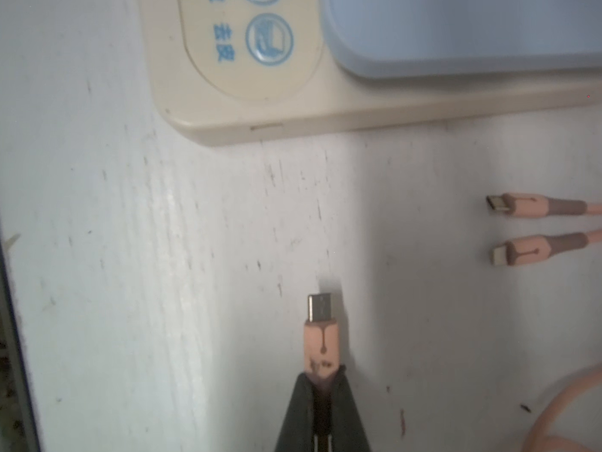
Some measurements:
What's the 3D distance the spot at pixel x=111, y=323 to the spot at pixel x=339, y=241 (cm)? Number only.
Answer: 7.9
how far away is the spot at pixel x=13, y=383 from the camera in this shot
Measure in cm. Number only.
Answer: 9.9
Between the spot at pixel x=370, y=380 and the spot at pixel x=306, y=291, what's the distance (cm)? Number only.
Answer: 3.9
